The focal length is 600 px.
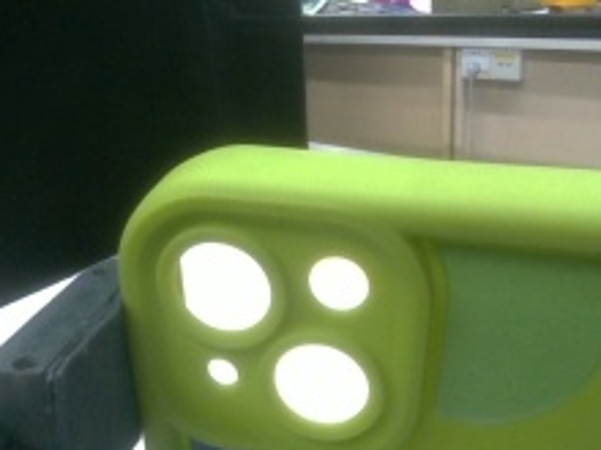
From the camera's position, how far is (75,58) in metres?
1.26

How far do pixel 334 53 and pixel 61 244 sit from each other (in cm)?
104.6

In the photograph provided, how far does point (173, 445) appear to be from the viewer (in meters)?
0.09

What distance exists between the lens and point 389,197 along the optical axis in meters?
0.07

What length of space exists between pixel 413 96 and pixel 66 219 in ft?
3.40

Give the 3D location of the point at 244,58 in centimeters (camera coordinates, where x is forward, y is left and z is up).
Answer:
(148.4, 13.5, 41.0)

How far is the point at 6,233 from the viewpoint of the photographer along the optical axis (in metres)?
1.18

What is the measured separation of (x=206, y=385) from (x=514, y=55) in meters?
1.62

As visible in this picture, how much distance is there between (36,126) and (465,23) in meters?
0.86

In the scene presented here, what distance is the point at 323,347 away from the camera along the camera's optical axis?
79 mm

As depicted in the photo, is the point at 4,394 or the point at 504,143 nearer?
the point at 4,394

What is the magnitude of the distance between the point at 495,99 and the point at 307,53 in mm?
657

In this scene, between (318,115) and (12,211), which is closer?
(12,211)

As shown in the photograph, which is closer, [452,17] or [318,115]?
[452,17]

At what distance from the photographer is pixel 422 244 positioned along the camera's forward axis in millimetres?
72

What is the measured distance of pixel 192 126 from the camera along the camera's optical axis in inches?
61.55

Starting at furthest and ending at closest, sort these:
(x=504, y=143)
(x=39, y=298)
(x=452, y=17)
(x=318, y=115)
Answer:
(x=318, y=115) → (x=504, y=143) → (x=452, y=17) → (x=39, y=298)

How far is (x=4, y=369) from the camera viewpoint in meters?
0.07

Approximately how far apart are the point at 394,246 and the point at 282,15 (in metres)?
1.41

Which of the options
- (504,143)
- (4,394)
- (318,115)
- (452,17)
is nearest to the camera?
(4,394)

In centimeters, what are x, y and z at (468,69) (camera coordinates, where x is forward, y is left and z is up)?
(161.9, -46.3, 42.7)

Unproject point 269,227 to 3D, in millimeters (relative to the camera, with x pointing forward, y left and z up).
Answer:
(77, 4, 0)

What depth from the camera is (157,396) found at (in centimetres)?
8.8
